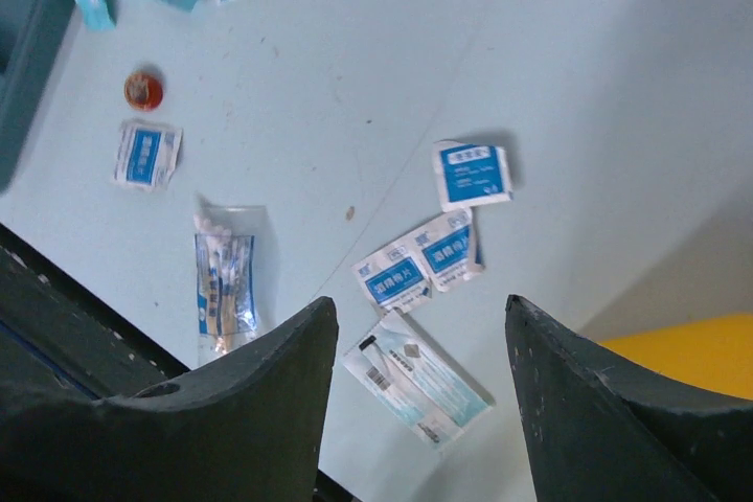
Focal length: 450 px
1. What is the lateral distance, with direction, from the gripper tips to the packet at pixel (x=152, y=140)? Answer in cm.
left: 19.9
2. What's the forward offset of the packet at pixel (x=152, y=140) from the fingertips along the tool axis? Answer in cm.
19.1
